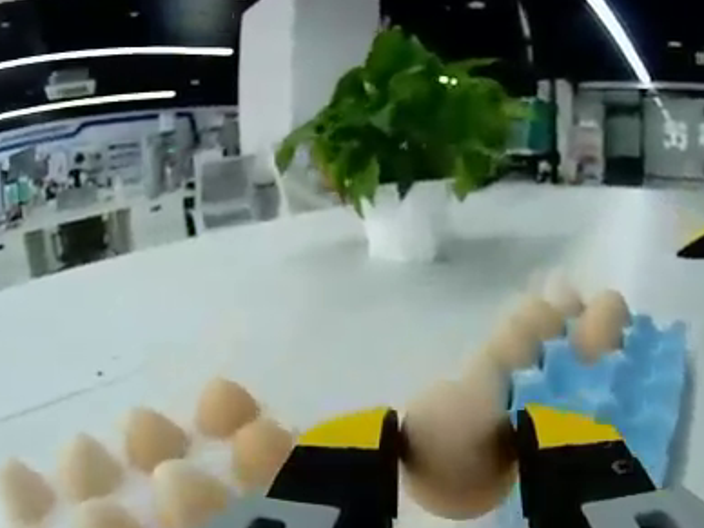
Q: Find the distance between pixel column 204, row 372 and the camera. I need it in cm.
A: About 33.6 centimetres from the camera.
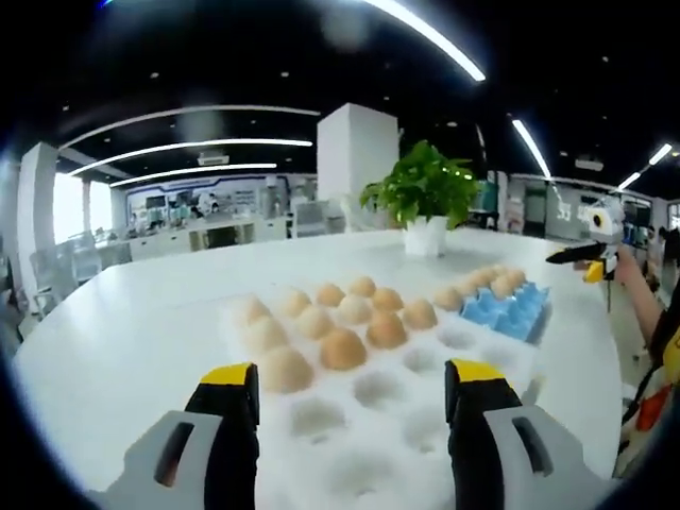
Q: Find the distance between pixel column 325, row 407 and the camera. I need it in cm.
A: About 12.6 centimetres from the camera.
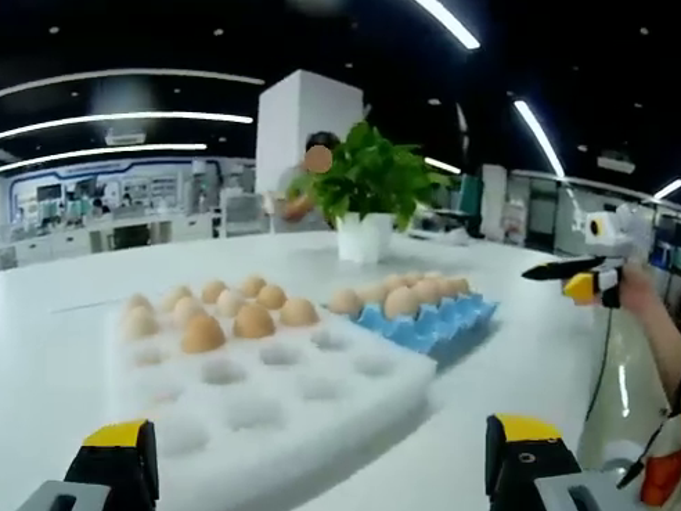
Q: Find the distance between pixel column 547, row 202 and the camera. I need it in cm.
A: About 470.2 centimetres from the camera.
